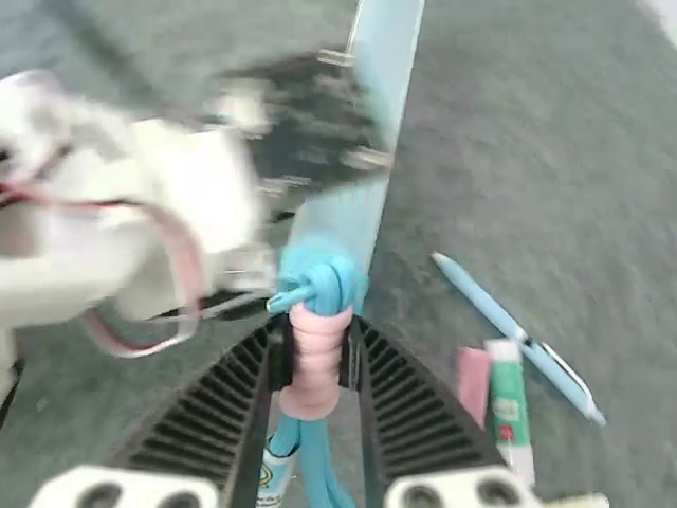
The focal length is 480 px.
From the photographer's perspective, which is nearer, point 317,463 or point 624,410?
point 317,463

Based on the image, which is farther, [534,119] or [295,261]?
[534,119]

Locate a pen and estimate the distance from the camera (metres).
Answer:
(519, 328), 0.299 metres

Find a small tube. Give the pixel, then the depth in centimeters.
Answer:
(509, 407), 27.8 centimeters

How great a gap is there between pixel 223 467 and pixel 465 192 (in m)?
0.272

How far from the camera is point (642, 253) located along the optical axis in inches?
13.27

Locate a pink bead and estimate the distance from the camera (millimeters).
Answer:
(315, 365), 127 millimeters

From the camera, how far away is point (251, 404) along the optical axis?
0.095 m

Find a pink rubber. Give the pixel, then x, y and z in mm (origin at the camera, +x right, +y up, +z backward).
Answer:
(473,385), at (72, -76, -278)

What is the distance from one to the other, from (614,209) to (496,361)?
0.492ft

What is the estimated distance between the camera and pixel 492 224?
0.319 m

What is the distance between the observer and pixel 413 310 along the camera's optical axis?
0.972ft

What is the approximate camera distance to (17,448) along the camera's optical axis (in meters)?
0.243

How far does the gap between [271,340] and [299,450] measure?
0.140ft

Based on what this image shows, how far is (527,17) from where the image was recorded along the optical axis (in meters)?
0.370

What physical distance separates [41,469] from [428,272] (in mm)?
238

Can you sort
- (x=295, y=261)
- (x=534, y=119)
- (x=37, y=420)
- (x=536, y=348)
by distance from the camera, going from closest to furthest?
1. (x=295, y=261)
2. (x=37, y=420)
3. (x=536, y=348)
4. (x=534, y=119)

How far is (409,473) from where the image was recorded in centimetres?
8.1

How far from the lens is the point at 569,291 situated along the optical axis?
319 mm

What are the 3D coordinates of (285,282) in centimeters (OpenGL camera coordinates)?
(-1.7, -0.7, -12.7)

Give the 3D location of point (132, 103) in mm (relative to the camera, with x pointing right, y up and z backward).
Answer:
(-133, 93, -294)
